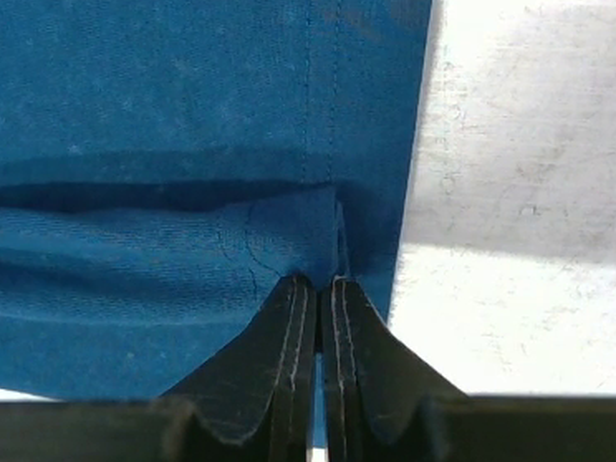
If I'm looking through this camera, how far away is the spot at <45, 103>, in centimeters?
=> Estimated at 16.6 centimeters.
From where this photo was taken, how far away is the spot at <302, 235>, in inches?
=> I'd say 6.2 inches.
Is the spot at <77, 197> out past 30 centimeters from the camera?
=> no
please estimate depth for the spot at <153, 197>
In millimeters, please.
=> Looks like 174 millimeters.
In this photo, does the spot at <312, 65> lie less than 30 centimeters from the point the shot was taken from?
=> yes
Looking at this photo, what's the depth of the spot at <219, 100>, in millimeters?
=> 154 millimeters.
